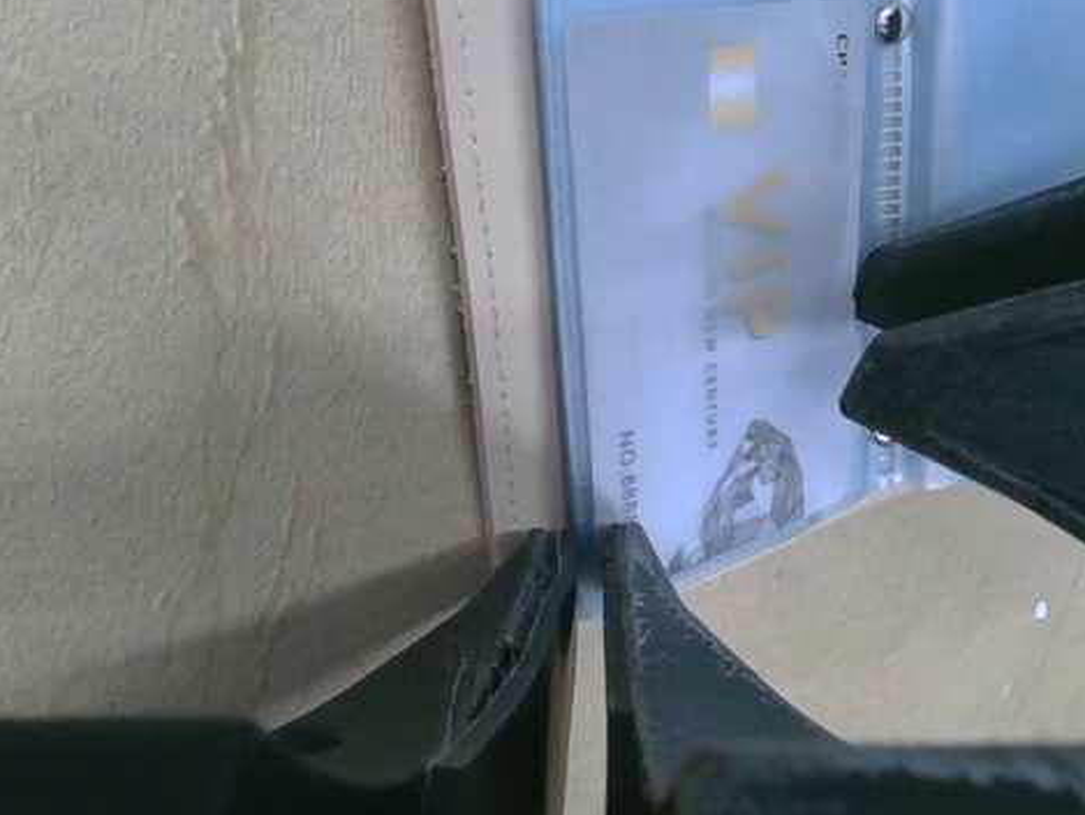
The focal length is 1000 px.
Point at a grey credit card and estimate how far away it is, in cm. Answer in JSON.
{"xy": [709, 91], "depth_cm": 14.1}
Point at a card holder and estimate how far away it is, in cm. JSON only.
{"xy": [810, 103], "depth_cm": 15.0}
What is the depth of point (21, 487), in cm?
11.1
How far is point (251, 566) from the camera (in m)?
0.129
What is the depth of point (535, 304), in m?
0.139
